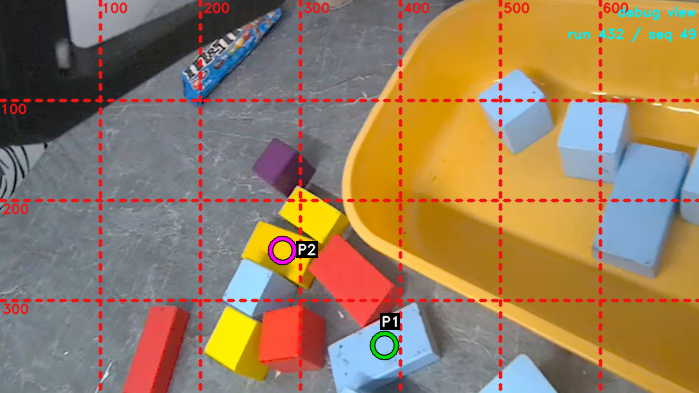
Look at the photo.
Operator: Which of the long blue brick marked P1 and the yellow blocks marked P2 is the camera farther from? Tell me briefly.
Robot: The yellow blocks is deeper.
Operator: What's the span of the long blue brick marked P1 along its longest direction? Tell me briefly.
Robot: Around 0.060m, longest side.
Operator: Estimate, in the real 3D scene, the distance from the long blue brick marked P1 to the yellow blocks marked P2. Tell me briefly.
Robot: The distance is about 0.105m.
